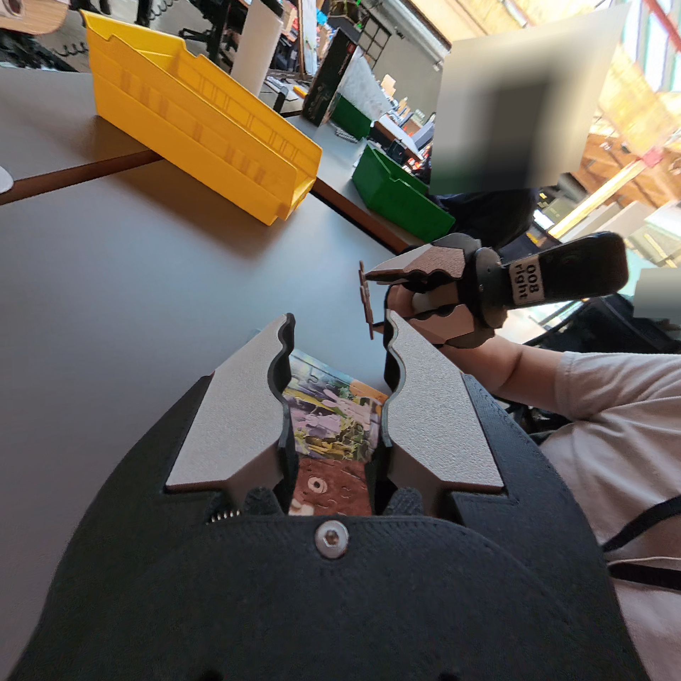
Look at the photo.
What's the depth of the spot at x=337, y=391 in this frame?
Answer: 322 mm
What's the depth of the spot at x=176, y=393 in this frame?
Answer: 225 mm
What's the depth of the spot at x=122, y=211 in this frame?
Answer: 309 mm
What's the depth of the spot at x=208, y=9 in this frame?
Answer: 3226 mm
